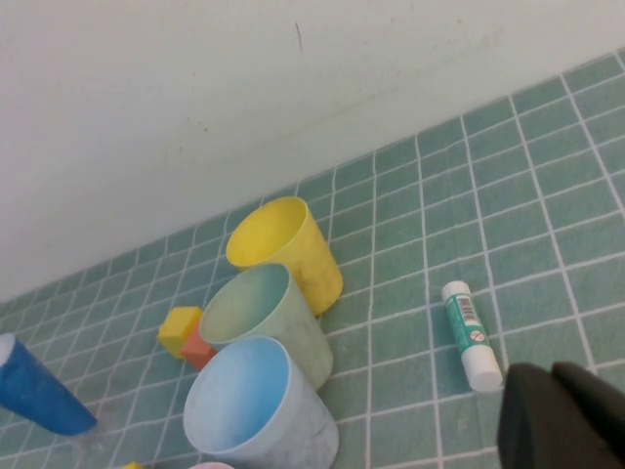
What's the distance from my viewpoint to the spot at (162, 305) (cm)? 62 centimetres.
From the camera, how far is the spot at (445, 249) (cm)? 48 centimetres.
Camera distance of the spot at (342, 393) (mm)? 435 millimetres.
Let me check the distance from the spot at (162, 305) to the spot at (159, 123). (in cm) 19 centimetres.
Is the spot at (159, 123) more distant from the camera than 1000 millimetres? No.
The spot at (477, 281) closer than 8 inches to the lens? No.
